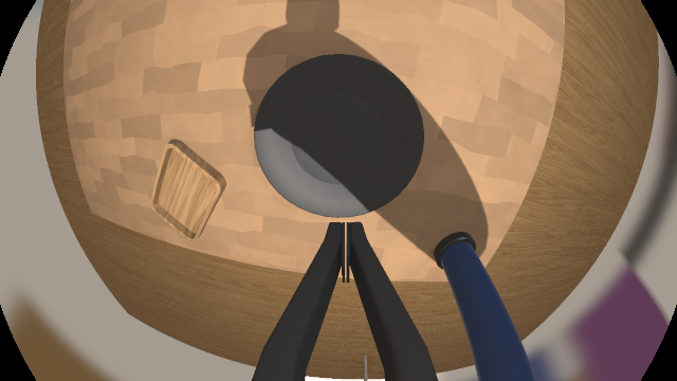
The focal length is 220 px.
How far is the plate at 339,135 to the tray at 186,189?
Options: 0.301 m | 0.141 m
0.301 m
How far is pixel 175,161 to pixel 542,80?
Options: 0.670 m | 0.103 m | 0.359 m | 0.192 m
0.670 m
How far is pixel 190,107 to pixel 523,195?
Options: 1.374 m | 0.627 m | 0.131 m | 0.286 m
0.627 m
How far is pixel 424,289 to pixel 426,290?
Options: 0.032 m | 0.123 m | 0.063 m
0.032 m
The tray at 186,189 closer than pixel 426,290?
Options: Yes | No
Yes
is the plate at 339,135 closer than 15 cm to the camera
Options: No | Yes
No
